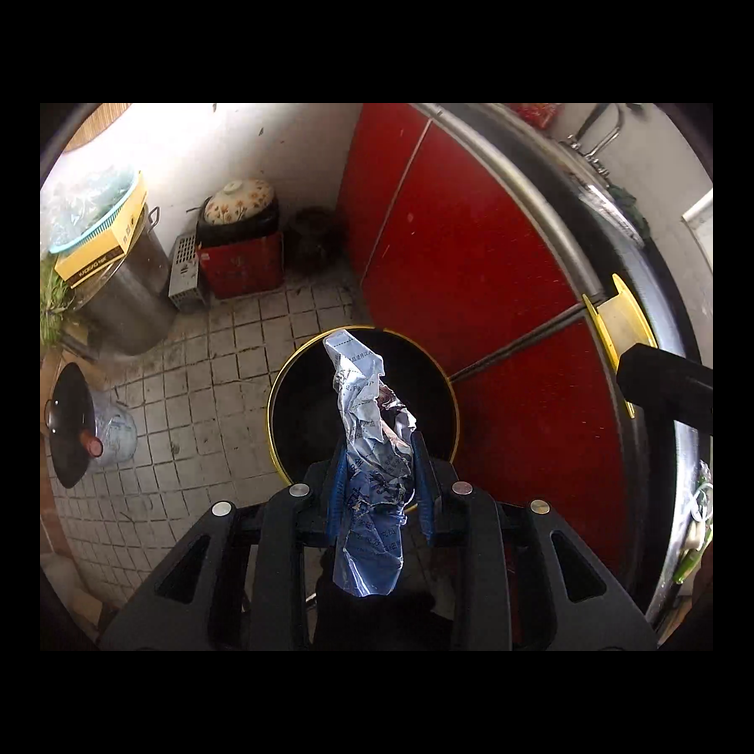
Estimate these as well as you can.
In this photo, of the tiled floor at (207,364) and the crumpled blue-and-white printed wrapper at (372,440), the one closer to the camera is the crumpled blue-and-white printed wrapper.
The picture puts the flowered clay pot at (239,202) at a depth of 518 mm.
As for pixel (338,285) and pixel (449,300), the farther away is pixel (338,285).
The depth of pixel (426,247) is 412 mm.
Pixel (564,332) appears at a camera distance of 216 mm.
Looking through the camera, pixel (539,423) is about 271 mm away.
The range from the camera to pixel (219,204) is 506 mm.
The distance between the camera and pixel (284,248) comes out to 760 mm.
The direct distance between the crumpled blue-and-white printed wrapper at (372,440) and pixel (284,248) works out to 861 mm.
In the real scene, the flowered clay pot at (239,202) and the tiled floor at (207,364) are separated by 515 mm, point to point.
